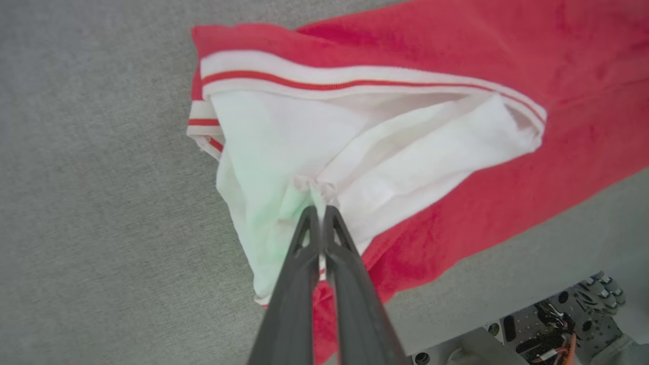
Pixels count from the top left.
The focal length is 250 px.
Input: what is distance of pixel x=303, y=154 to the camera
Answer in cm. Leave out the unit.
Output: 13.2
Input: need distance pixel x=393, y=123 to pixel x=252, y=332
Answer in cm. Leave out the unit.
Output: 17.4
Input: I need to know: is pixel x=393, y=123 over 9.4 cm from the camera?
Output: yes
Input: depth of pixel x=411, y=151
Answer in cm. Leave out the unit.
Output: 14.0
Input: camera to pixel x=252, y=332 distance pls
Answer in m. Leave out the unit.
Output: 0.178
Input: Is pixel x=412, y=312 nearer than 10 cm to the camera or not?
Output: no
